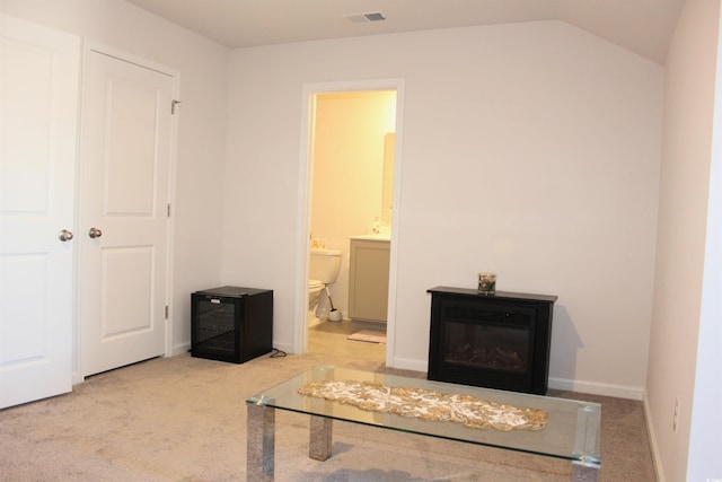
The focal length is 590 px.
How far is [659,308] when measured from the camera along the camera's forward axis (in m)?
3.17

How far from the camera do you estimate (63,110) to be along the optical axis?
3.27 metres

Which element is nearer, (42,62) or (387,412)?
(387,412)

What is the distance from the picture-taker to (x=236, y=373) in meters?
4.03

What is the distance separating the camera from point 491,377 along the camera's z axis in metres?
3.72

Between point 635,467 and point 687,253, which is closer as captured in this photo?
point 687,253

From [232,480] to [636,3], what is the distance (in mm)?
2972

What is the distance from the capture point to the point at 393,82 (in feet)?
14.0

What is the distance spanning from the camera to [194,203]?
180 inches

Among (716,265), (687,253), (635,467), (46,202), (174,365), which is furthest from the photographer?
(174,365)

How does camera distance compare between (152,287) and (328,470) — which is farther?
(152,287)

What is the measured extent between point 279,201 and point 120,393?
6.19ft

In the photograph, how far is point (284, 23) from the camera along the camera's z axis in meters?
4.11

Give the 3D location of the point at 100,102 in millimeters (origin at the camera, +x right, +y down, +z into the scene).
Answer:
(-1655, -883, 3725)

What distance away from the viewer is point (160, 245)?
4273mm

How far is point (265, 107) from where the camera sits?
15.5ft

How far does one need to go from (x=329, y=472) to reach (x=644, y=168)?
2649 millimetres

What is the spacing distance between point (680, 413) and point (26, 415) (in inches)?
119

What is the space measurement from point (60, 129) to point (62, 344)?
1209mm

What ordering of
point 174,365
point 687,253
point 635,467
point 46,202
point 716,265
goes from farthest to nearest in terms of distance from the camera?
point 174,365 → point 46,202 → point 635,467 → point 687,253 → point 716,265

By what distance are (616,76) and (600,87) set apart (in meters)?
0.11

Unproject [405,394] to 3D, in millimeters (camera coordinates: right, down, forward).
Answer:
(184, 635, 2422)

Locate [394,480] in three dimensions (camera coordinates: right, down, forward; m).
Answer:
(0.14, 1.01, 2.48)
